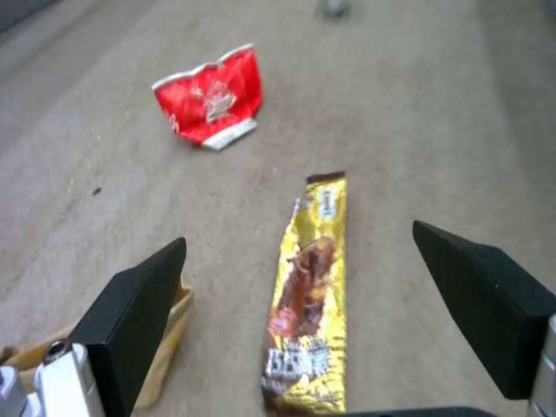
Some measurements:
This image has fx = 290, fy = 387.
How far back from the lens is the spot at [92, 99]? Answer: 51.7 centimeters
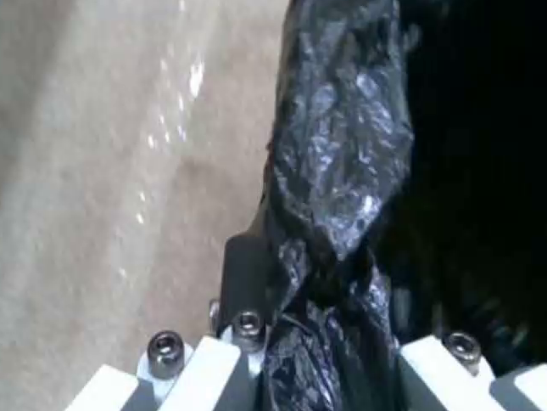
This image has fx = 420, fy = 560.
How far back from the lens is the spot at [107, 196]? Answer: 36.7 centimeters
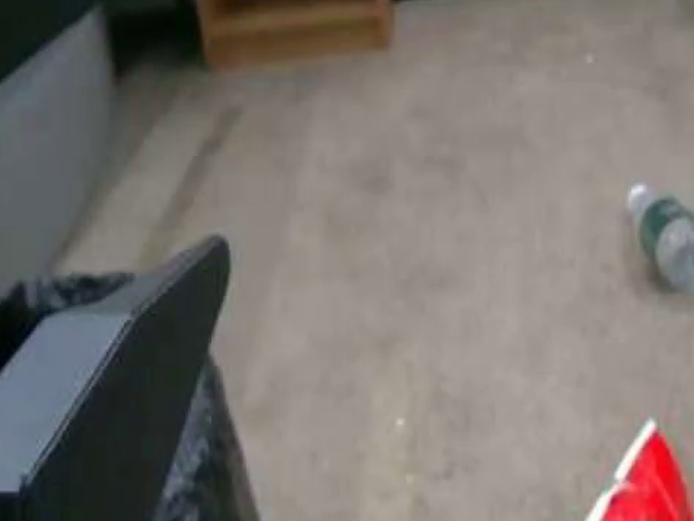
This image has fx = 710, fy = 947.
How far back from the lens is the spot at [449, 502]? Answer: 61.1 centimeters
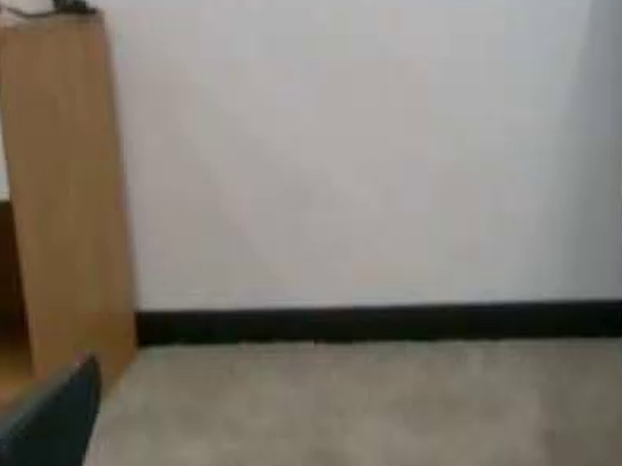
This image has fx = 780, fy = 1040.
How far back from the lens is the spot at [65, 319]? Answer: 111.9 centimeters
